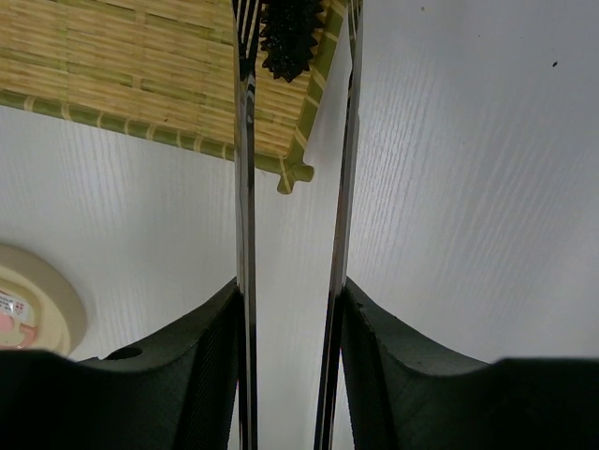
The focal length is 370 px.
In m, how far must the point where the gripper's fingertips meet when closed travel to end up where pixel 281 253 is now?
0.11

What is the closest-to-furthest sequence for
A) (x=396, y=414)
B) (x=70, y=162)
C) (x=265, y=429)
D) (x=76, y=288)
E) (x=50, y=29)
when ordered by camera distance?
(x=396, y=414), (x=50, y=29), (x=70, y=162), (x=76, y=288), (x=265, y=429)

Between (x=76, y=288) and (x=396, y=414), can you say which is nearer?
(x=396, y=414)

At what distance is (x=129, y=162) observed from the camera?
235 millimetres

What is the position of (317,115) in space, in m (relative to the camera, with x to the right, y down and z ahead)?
(0.011, -0.065, 0.213)

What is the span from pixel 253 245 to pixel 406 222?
104 mm

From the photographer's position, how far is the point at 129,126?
21.5 cm

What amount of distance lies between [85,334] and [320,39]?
0.957 feet

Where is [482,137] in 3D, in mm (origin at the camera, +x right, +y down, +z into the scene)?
(106, -52, 211)

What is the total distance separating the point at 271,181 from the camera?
23.3 cm

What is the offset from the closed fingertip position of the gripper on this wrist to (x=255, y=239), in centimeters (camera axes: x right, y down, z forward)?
(-2.7, -1.2, 10.2)

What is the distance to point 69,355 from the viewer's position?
0.32 meters

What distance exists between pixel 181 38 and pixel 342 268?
0.559 feet

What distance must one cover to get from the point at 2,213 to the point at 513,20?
0.34 m

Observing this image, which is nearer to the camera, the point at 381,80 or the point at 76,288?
the point at 381,80

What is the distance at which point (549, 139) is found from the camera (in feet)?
0.68

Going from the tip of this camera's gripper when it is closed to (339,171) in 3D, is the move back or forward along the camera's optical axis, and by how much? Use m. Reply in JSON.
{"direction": "forward", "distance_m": 0.077}

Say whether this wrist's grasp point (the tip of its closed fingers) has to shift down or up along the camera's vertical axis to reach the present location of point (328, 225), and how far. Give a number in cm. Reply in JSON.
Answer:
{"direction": "up", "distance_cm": 2.2}

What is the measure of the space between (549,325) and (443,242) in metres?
0.11

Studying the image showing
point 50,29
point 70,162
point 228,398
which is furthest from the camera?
point 70,162

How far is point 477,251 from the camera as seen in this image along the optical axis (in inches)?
9.58

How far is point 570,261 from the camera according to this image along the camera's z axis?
241 mm

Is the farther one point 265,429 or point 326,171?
point 265,429

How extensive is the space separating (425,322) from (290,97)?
18.7 cm

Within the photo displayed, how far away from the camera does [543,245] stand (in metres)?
0.24

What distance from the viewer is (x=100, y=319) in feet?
0.98

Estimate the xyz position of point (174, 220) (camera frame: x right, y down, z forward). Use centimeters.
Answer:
(-8.6, -0.5, 25.1)
